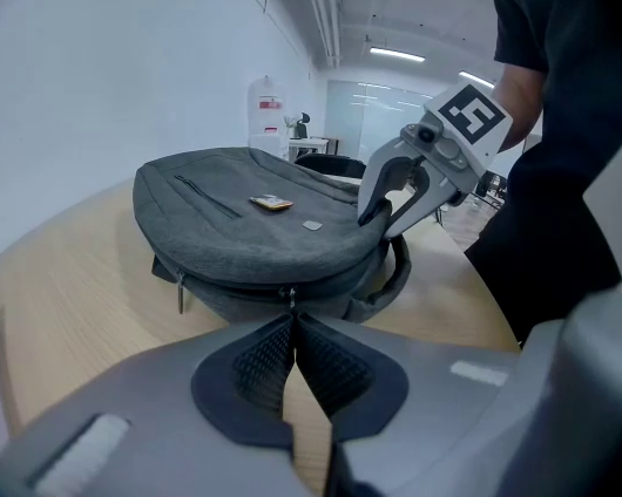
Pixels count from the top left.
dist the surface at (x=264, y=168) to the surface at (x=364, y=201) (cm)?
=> 26.9
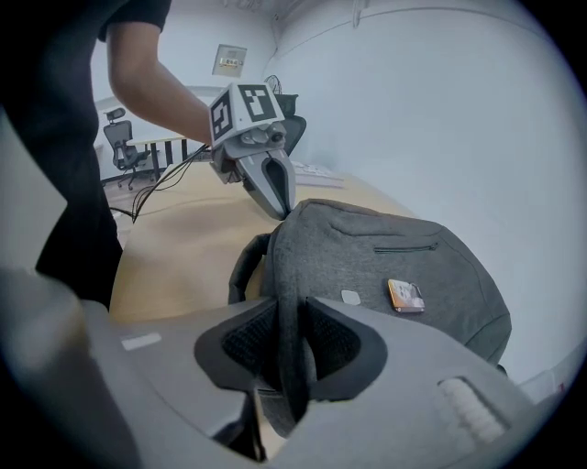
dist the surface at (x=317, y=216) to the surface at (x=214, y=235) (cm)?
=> 15.3
